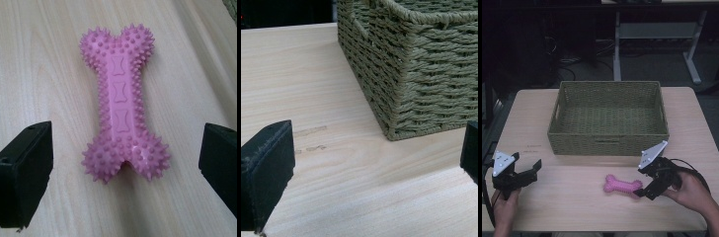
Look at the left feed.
Which sits closer to the camera, point (133, 82) or point (189, 51), in this frame? point (133, 82)
What's the camera's distance to point (193, 37) in inches? ~7.6 inches
For this image, determine the depth of the bone at (121, 104). Measure in inches. ~5.8 inches
Estimate the distance from the camera to point (219, 82). Measure in inches. ~7.1 inches
Tell me how far into the scene point (97, 156) sits, measured from the camera. Measure in inches. ~5.3 inches
distance camera point (165, 176)
Measure in inches. ~6.3 inches
Please tell me the depth of point (155, 82) as seen from the camera. Measure in inches. ~7.1 inches
